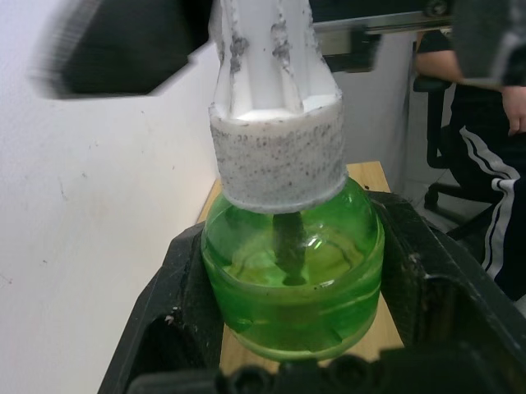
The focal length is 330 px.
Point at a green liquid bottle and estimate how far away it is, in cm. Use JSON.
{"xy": [300, 250], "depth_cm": 6.5}
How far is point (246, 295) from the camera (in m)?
0.067
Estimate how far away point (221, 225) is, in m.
0.071
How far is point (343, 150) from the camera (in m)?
0.064
